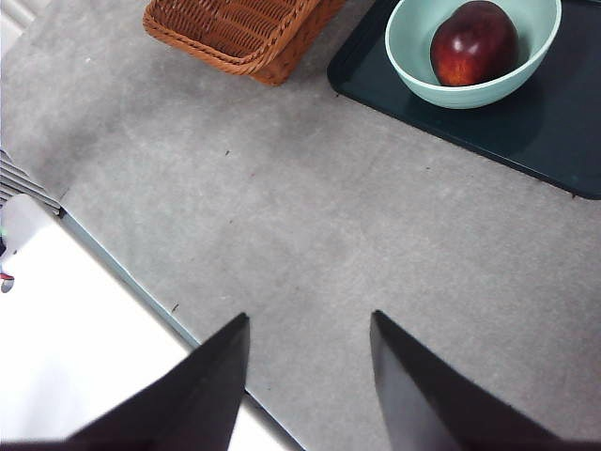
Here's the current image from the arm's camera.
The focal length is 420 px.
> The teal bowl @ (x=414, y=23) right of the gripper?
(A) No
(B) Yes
B
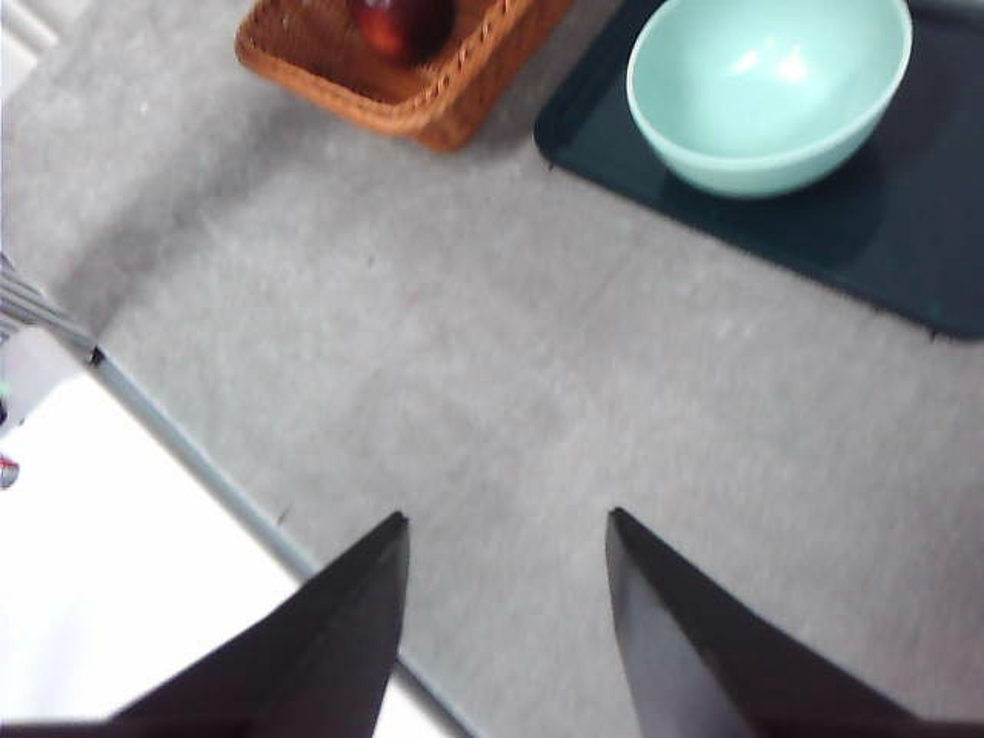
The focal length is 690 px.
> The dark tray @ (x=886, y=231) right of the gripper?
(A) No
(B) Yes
B
